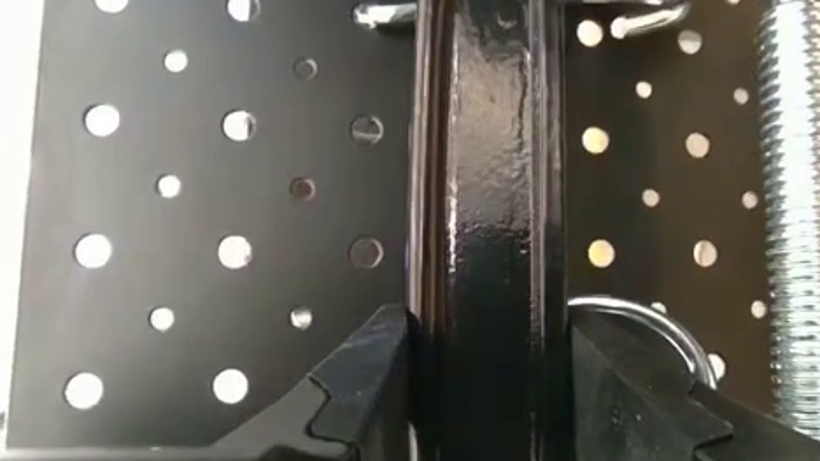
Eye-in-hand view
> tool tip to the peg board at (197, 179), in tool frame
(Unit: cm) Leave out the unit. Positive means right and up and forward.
(-7.0, 2.2, 3.6)
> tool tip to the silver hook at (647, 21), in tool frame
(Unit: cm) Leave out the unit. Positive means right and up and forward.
(4.6, 5.8, 7.3)
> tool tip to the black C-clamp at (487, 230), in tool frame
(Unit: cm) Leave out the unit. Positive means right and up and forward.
(-0.3, 2.2, -0.1)
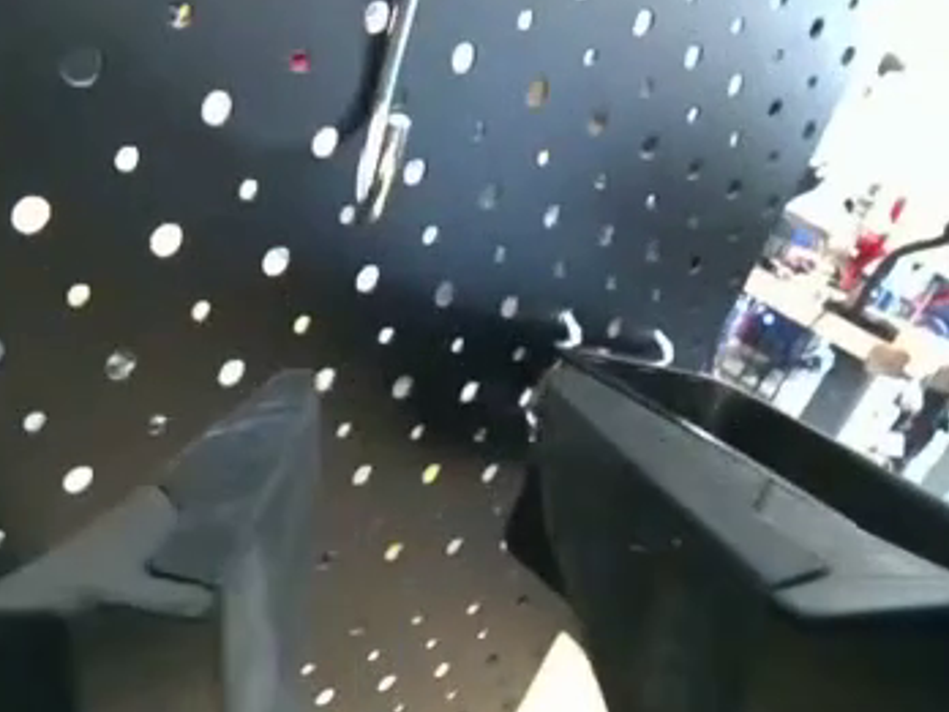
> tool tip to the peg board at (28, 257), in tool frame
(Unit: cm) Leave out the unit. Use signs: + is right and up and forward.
(-6.5, 0.7, 4.0)
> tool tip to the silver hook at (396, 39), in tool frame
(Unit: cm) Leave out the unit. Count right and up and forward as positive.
(-0.4, 3.8, 7.6)
